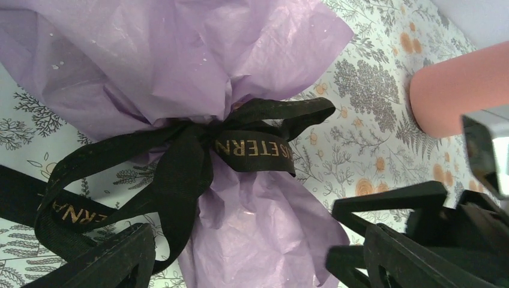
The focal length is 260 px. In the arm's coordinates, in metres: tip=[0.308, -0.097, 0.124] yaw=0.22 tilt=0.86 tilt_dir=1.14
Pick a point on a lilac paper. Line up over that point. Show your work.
Lilac paper: pixel (128, 63)
Going straight down, the gripper lands at: (203, 225)
Error right in the image: about -0.046 m
Error up in the image: about 0.068 m
Image right, in the arm's axes = (cos(yaw), sin(yaw)) = (cos(0.22), sin(0.22)) = (0.976, 0.218)
Image up, in the arm's axes = (-sin(yaw), cos(yaw)) = (-0.218, 0.976)
Move = error right * image right + error up * image up = -0.046 * (0.976, 0.218) + 0.068 * (-0.218, 0.976) = (-0.060, 0.056) m
New position = tip + move = (0.308, -0.097) + (-0.060, 0.056) = (0.248, -0.041) m
Distance to move = sqrt((-0.060)^2 + 0.056^2) = 0.082 m
Lined up before the move (within 0.02 m)? 0.082 >= 0.02, so no
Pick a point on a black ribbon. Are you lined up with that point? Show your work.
Black ribbon: pixel (182, 176)
Going straight down, the gripper lands at: (203, 225)
Error right in the image: about -0.016 m
Error up in the image: about 0.025 m
Image right, in the arm's axes = (cos(yaw), sin(yaw)) = (cos(0.22), sin(0.22)) = (0.976, 0.218)
Image up, in the arm's axes = (-sin(yaw), cos(yaw)) = (-0.218, 0.976)
Move = error right * image right + error up * image up = -0.016 * (0.976, 0.218) + 0.025 * (-0.218, 0.976) = (-0.021, 0.021) m
New position = tip + move = (0.308, -0.097) + (-0.021, 0.021) = (0.287, -0.076) m
Distance to move = sqrt((-0.021)^2 + 0.021^2) = 0.030 m
Lined up (within 0.02 m)? 0.030 >= 0.02, so no
